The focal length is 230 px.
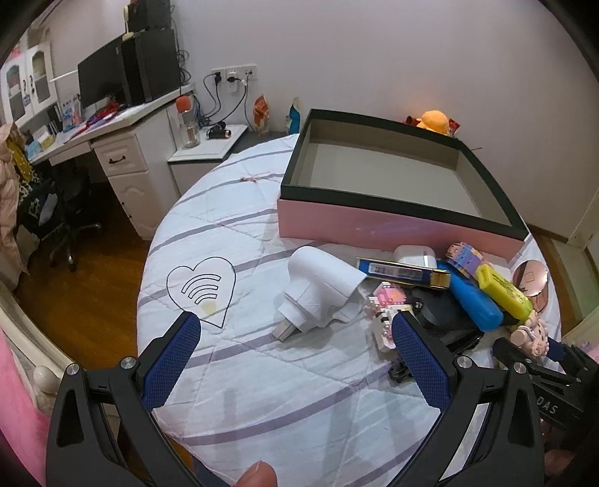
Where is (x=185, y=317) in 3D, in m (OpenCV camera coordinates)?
(-0.050, 0.033, 0.095)

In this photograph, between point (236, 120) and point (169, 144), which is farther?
point (236, 120)

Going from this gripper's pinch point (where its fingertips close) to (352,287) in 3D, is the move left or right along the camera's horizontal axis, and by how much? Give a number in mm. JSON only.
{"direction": "right", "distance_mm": 34}

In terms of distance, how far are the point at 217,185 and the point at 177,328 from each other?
0.732ft

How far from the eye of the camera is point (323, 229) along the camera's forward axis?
0.206 m

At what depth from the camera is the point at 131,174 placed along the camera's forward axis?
2.614ft

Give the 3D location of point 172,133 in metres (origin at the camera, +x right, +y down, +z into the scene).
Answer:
(-0.582, -0.540, 0.898)

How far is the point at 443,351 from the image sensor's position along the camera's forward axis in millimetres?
68

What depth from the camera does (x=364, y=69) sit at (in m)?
0.824

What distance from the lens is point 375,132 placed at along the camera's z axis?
331mm

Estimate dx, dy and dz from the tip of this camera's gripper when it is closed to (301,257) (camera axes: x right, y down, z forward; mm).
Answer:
(5, -27, 24)

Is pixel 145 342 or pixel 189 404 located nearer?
pixel 189 404

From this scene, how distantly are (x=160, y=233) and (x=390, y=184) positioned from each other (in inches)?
11.38

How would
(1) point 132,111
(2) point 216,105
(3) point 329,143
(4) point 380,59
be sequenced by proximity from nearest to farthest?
1. (3) point 329,143
2. (1) point 132,111
3. (4) point 380,59
4. (2) point 216,105

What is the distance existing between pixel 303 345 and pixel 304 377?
23 mm

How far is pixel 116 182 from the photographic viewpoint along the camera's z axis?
82.5 centimetres

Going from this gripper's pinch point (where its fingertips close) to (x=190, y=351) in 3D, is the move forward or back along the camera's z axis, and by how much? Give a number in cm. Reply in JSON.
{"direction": "back", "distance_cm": 3.7}

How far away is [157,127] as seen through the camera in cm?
77.9

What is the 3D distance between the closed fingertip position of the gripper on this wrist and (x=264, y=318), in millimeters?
46

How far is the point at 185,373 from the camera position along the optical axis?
13.5 centimetres

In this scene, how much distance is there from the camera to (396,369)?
0.431ft

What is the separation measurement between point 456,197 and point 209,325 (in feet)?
1.147

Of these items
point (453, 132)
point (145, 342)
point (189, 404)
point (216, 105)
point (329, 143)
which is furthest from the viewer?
point (216, 105)

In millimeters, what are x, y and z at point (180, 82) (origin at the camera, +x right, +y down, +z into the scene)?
(-588, -848, 864)

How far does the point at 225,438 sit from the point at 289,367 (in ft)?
0.226

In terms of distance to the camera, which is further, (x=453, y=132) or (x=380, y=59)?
(x=453, y=132)

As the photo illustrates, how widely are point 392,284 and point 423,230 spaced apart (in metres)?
0.061
